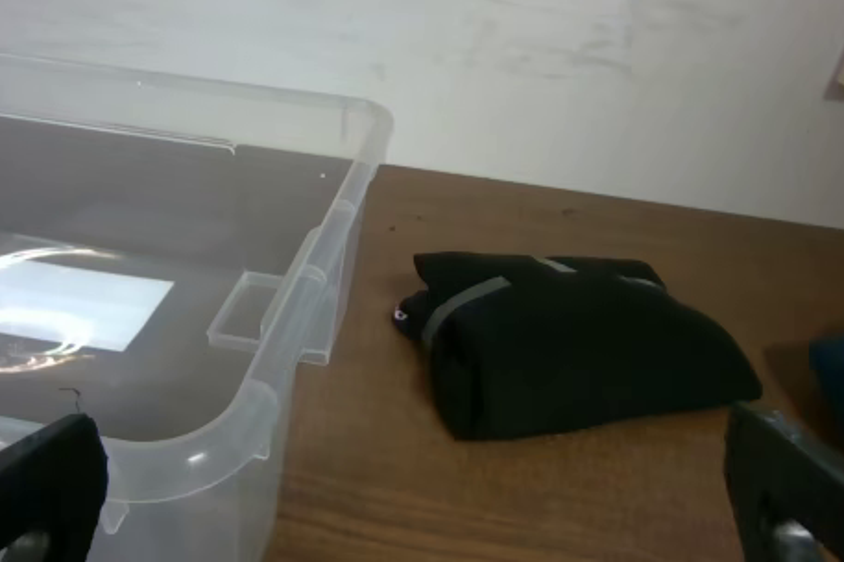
How far ahead of your fingertips is the container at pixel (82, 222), counting only the way the gripper faces?
A: 15.9 centimeters
B: 31.6 centimeters
C: 63.0 centimeters
D: 8.0 centimeters
B
am i left of the container
A: No
B: Yes
A
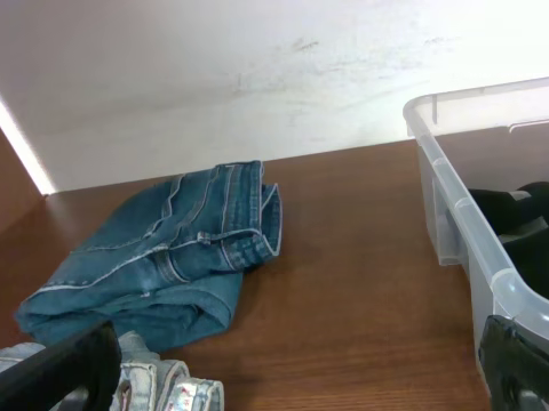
How far ahead of your fingertips is the container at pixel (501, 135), counting only the way the gripper faces?
A: 27.3 centimeters
B: 10.2 centimeters
C: 16.7 centimeters
D: 6.2 centimeters
A
am i left of the container
A: No
B: Yes
B
